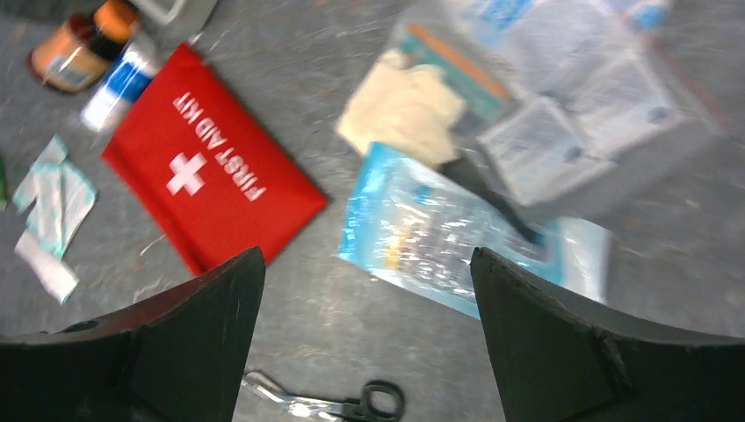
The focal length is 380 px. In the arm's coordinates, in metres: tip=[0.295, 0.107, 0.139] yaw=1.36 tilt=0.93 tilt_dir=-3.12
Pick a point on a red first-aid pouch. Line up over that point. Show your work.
Red first-aid pouch: at (231, 200)
Where the gripper would land: (417, 237)
Offset right in the image ≈ -0.148 m
Offset up in the image ≈ 0.027 m
Image right, in the arm's axes = (cos(yaw), sin(yaw)) = (cos(1.36), sin(1.36)) = (0.209, 0.978)
Image up, in the arm's axes = (-sin(yaw), cos(yaw)) = (-0.978, 0.209)
Move = offset right × image right + offset up × image up = -0.148 × (0.209, 0.978) + 0.027 × (-0.978, 0.209) = (-0.057, -0.139) m
New position = tip + move = (0.295, 0.107) + (-0.057, -0.139) = (0.238, -0.032) m
Length of the move = √((-0.057)² + (-0.139)²) = 0.150 m
Lined up already (within 0.02 m)? 0.150 ≥ 0.02, so no
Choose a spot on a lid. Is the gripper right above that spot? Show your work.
Lid: at (115, 17)
Where the gripper would land: (417, 237)
Offset right in the image ≈ -0.252 m
Offset up in the image ≈ 0.181 m
Image right, in the arm's axes = (cos(yaw), sin(yaw)) = (cos(1.36), sin(1.36)) = (0.209, 0.978)
Image up, in the arm's axes = (-sin(yaw), cos(yaw)) = (-0.978, 0.209)
Move = offset right × image right + offset up × image up = -0.252 × (0.209, 0.978) + 0.181 × (-0.978, 0.209) = (-0.230, -0.209) m
New position = tip + move = (0.295, 0.107) + (-0.230, -0.209) = (0.065, -0.102) m
Length of the move = √((-0.230)² + (-0.209)²) = 0.311 m
Lined up (within 0.02 m)? 0.311 ≥ 0.02, so no
